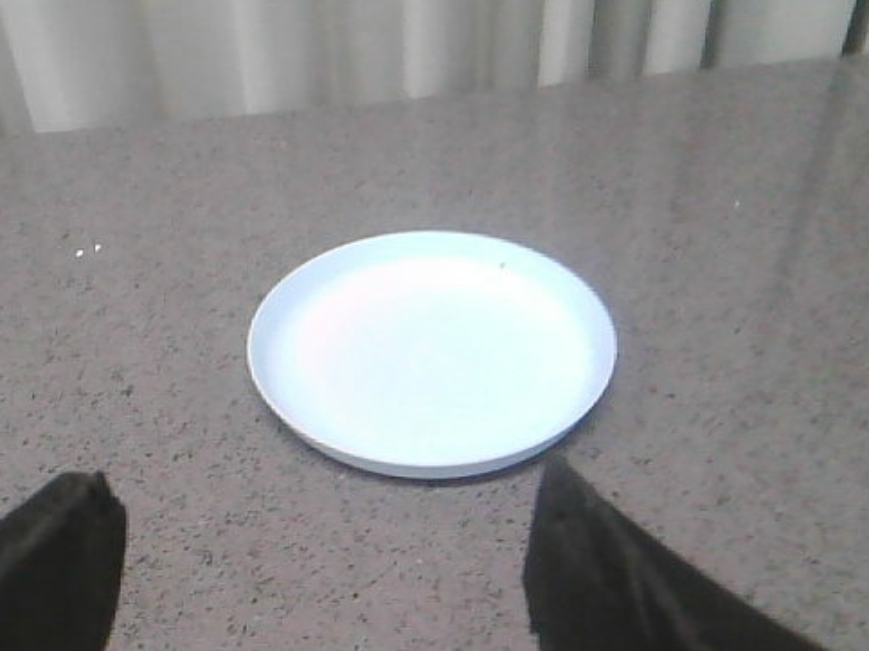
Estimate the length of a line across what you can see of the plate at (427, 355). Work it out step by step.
Actual size ≈ 18.1 cm
Edges: (249, 354), (616, 354)
Size in pixels = 616 - 249 = 367 px
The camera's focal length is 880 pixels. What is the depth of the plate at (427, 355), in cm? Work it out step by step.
Depth = focal length · actual size / size in pixels = 880 · 18.1 / 367 = 43.4 cm
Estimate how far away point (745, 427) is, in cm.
40.7
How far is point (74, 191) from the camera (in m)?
0.64
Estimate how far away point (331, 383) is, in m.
0.45
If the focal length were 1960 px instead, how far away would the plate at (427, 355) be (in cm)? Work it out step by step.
Depth = focal length · actual size / size in pixels = 1960 · 18.1 / 367 = 96.7 cm
